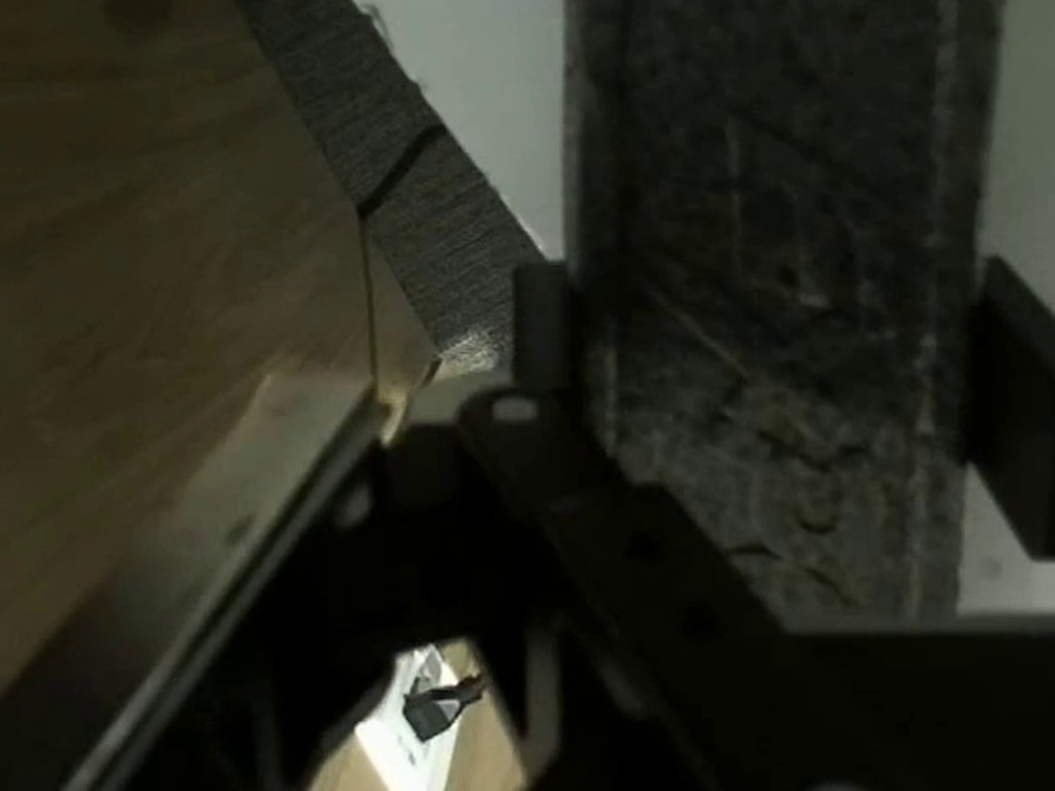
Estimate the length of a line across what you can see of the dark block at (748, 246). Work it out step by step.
Actual size ≈ 4.8 cm
Opposite edges: (564, 231), (976, 265)
Size in pixels = sqrt((976 - 564)^2 + (265 - 231)^2) = 413 px
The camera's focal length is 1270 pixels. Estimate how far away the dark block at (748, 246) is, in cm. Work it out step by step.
Distance = focal length * actual size / size in pixels = 1270 * 4.8 / 413 = 14.8 cm
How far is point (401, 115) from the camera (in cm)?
101.9
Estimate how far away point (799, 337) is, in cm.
15.1
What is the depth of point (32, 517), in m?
0.487
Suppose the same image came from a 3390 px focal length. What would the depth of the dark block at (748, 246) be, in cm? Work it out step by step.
Distance = focal length * actual size / size in pixels = 3390 * 4.8 / 413 = 39.4 cm
